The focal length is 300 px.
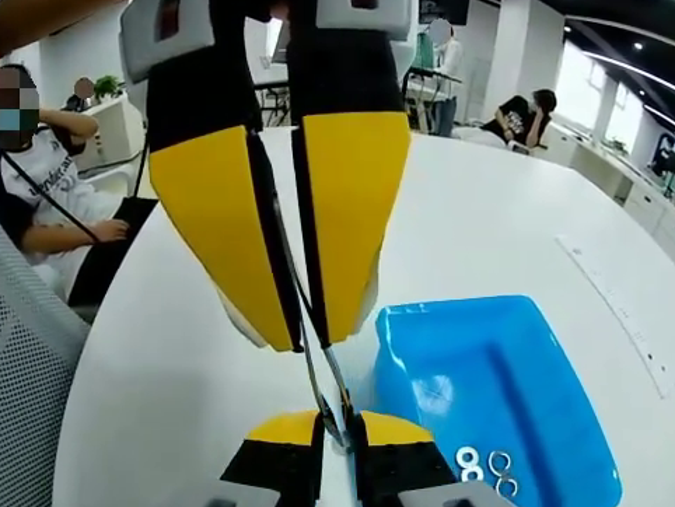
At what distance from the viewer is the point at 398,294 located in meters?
0.250

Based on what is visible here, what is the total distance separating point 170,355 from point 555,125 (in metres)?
3.779

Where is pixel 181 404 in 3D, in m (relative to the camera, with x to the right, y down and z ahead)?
(-0.103, 0.096, 0.156)

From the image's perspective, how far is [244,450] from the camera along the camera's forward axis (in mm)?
70

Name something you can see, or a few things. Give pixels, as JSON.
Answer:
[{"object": "tweezers", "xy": [338, 377]}]

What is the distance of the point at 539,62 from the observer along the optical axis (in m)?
2.668

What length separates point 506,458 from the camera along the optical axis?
0.134 meters

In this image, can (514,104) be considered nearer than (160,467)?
No

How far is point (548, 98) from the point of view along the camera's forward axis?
1.568 metres

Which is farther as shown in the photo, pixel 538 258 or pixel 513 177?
pixel 513 177

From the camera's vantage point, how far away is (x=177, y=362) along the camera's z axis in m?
0.180

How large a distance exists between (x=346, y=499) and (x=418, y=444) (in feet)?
0.301

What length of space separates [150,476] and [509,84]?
446.0 centimetres

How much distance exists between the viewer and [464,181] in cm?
47.7

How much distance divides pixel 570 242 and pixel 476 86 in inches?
168.80

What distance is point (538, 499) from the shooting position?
0.345 ft

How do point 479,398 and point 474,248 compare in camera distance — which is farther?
point 474,248

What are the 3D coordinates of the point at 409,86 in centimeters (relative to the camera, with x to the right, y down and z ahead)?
(52.0, -125.1, 190.1)
